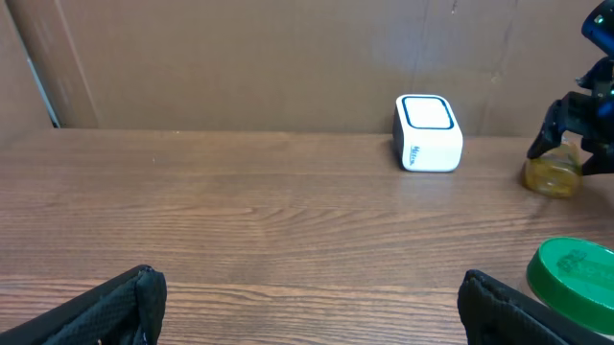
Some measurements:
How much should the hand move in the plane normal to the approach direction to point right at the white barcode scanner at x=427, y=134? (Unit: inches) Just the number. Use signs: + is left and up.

(-7.1, -3.2)

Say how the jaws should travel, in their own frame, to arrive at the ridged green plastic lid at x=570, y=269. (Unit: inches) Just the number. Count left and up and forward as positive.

(-7.2, -3.2, 3.6)

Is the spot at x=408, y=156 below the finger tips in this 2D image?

Nope

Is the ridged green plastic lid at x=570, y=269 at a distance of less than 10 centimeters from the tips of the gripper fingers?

Nope

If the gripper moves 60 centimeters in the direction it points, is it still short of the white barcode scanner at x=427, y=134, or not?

Nope

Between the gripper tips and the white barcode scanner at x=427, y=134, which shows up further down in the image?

The gripper tips

